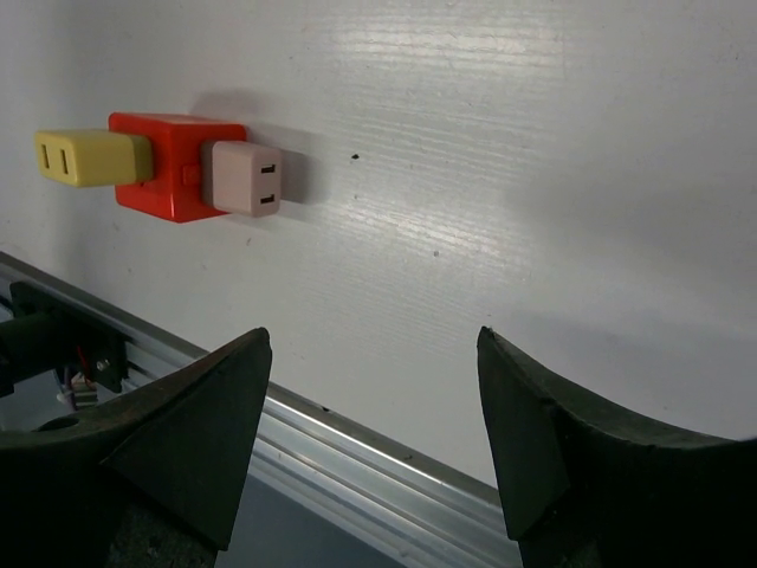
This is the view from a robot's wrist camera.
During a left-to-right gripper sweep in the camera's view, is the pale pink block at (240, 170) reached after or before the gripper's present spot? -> before
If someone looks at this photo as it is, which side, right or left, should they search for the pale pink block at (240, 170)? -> left
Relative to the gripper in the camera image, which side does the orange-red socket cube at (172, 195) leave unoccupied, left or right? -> right
